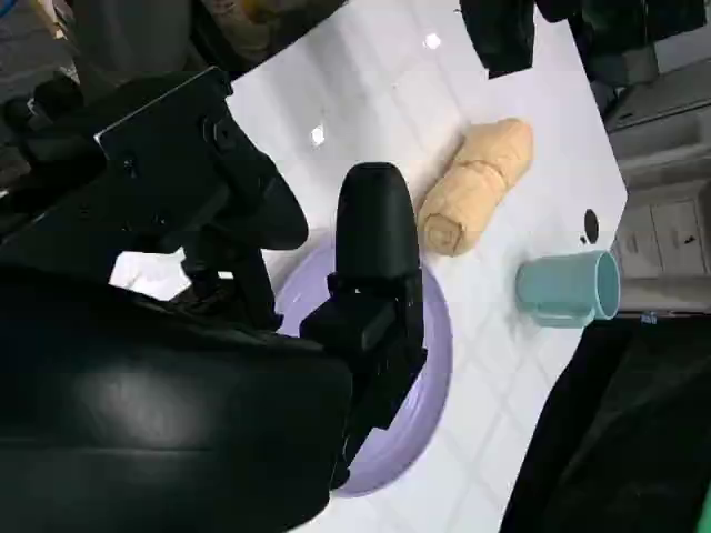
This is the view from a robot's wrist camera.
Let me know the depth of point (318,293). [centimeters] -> 33.4 centimeters
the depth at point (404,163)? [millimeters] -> 422 millimeters
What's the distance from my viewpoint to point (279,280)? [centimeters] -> 31.8 centimeters
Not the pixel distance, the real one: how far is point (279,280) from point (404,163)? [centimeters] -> 18.3 centimeters
